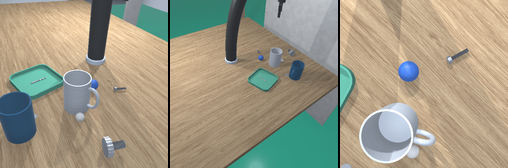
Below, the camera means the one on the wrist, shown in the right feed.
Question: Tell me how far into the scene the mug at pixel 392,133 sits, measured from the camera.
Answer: The mug at pixel 392,133 sits about 18.1 inches away.

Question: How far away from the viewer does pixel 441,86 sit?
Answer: The camera is 18.1 inches from pixel 441,86.

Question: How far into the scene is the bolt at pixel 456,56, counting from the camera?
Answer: Maybe 17.6 inches.

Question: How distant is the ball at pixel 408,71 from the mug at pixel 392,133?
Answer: Roughly 5.2 inches in a straight line.

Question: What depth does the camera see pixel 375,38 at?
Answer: Looks like 18.3 inches.

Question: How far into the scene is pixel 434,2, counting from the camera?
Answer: That's 18.1 inches.

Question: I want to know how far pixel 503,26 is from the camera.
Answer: Pixel 503,26 sits about 17.8 inches away.

